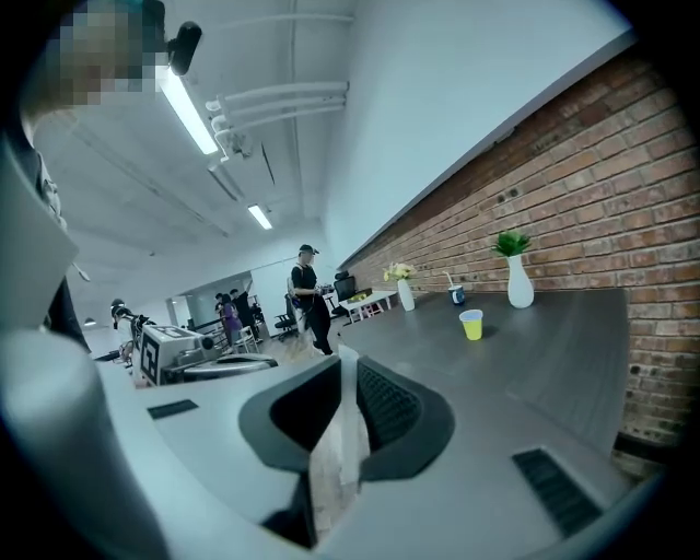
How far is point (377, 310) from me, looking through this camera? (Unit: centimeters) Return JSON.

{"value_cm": 198.9}

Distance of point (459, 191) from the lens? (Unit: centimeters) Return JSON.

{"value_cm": 76.4}

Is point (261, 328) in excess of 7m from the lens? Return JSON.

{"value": false}

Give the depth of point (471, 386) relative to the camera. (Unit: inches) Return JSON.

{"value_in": 11.1}

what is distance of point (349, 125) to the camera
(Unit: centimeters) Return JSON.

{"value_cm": 135.8}

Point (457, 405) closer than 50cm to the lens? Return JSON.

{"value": true}

